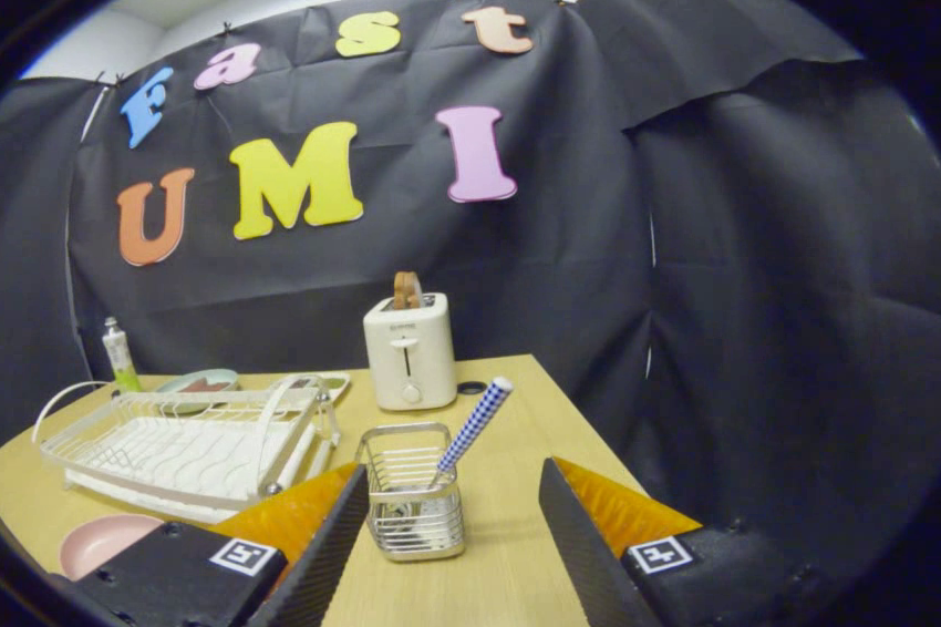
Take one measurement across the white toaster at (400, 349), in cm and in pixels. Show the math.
Actual size: about 12.3 cm
Endpoints: (367, 354), (452, 342)
Size in pixels = sqrt((452 - 367)^2 + (354 - 342)^2) = 86 px
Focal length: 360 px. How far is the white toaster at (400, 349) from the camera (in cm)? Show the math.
Distance from the camera = focal length * actual size / size in pixels = 360 * 12.3 / 86 = 51.5 cm
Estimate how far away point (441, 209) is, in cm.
80.1
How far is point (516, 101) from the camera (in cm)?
74.2
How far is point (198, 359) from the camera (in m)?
0.798
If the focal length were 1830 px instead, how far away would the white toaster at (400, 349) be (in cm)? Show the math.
Distance from the camera = focal length * actual size / size in pixels = 1830 * 12.3 / 86 = 261.7 cm
